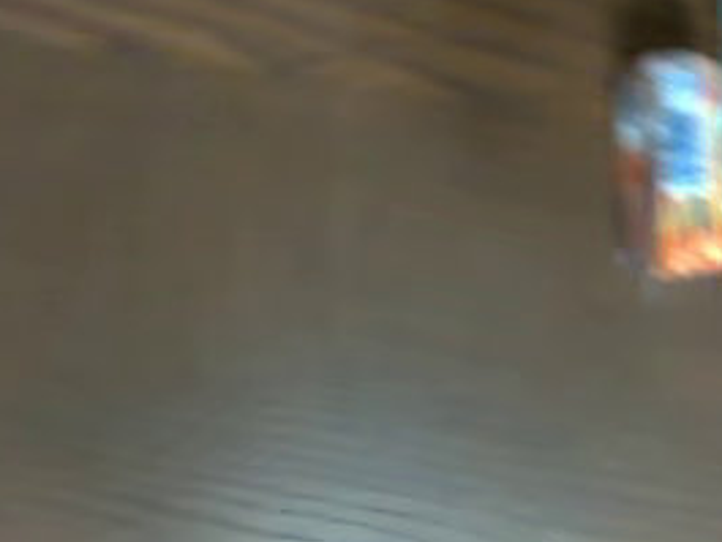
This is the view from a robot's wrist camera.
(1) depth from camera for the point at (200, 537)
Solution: Roughly 35.8 centimetres.
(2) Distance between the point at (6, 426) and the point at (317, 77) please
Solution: Just about 17.9 centimetres.
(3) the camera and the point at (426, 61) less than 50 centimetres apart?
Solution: Yes
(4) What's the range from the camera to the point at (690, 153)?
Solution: I'd say 29.4 centimetres.
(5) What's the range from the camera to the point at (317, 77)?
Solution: Close to 36.1 centimetres.
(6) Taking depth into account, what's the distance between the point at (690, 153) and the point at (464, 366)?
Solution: Estimated: 12.0 centimetres.
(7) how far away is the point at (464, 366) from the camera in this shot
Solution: I'd say 34.8 centimetres.
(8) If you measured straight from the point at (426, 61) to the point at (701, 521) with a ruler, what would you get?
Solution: Best guess: 21.4 centimetres.
